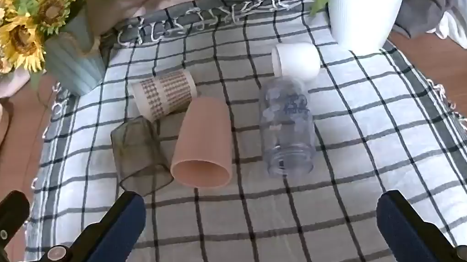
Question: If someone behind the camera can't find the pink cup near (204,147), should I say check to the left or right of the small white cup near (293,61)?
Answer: left

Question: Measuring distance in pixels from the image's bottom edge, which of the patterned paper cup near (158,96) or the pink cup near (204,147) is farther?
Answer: the patterned paper cup

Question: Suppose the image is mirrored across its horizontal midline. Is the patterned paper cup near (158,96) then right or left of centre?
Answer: left

